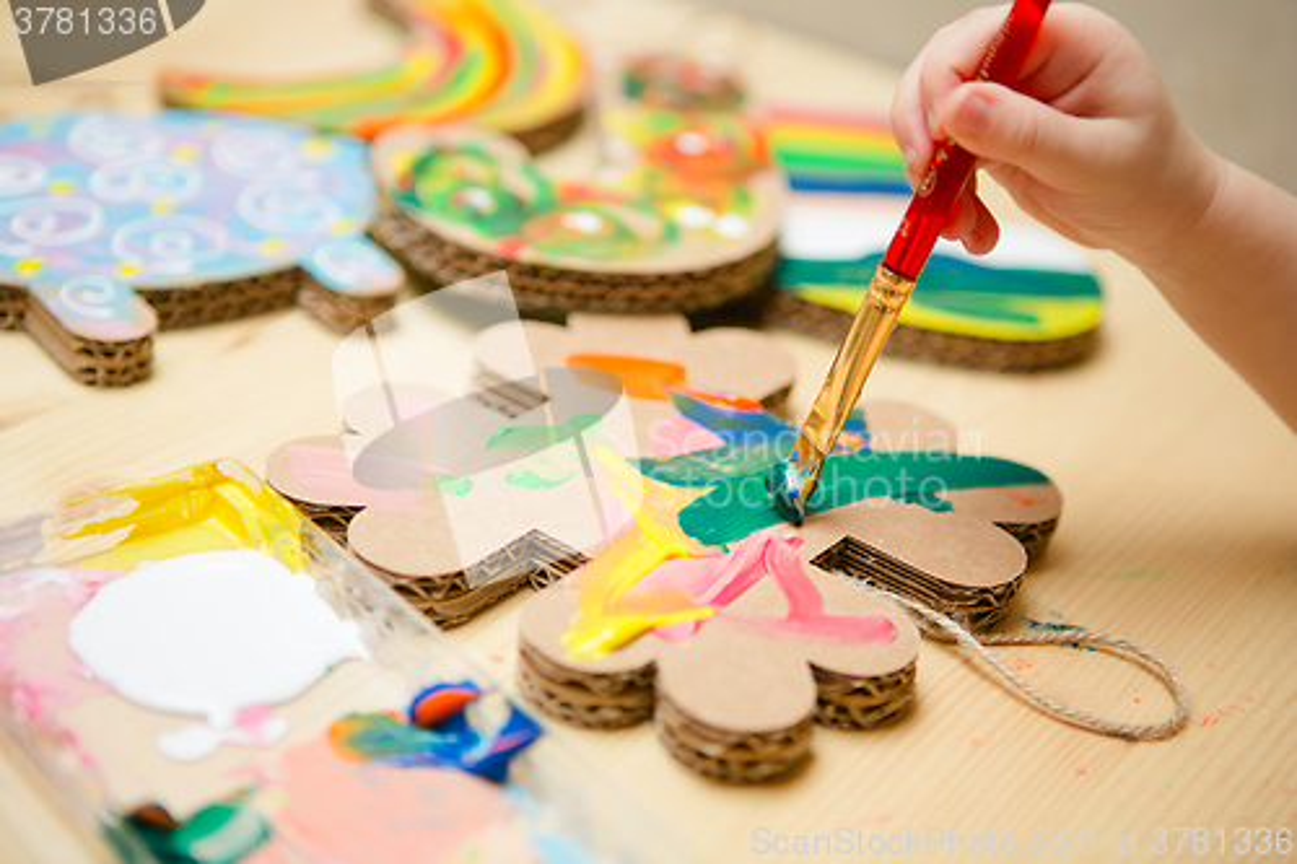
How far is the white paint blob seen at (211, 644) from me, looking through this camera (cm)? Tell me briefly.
About 40.5cm from the camera.
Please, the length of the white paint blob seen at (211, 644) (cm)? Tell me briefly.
Probably 7.0cm.
